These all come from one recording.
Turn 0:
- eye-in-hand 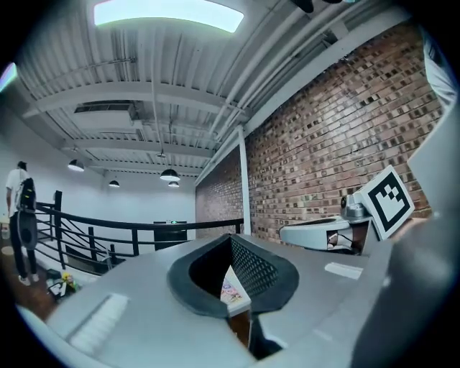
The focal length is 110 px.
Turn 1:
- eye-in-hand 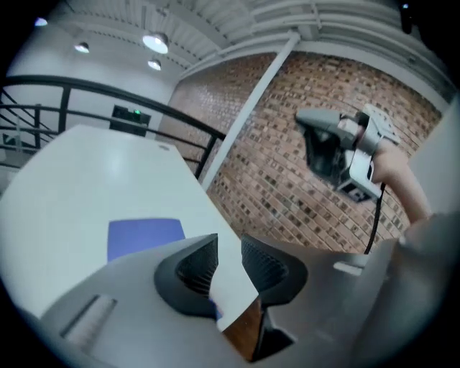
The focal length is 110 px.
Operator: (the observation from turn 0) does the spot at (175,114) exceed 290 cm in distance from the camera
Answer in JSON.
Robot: {"estimate": false}
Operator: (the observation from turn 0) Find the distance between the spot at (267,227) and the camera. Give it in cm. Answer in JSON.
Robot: {"estimate_cm": 131}
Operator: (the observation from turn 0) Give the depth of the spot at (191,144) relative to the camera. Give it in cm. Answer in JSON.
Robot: {"estimate_cm": 310}
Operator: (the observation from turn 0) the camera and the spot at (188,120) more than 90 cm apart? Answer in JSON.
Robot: {"estimate": true}
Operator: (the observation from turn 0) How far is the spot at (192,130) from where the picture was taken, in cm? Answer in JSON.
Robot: {"estimate_cm": 251}
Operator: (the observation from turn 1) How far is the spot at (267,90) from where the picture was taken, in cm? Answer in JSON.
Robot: {"estimate_cm": 95}
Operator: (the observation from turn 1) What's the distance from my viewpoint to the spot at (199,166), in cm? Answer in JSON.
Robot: {"estimate_cm": 126}
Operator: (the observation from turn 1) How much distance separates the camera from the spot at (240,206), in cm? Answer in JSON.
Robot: {"estimate_cm": 108}
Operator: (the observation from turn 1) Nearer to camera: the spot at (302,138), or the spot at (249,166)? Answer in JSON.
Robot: {"estimate": "spot at (302,138)"}
